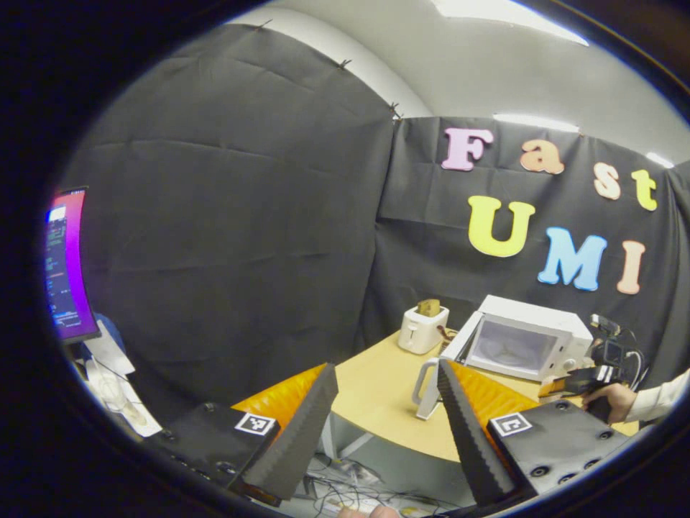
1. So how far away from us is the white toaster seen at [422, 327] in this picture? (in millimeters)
769 mm
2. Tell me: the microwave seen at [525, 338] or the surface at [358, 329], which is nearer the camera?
the microwave seen at [525, 338]
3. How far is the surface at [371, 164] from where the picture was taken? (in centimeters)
117.5 cm
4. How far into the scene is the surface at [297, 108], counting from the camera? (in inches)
30.2 in
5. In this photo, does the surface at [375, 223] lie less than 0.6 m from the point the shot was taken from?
no
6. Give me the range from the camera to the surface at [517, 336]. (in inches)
26.9 in
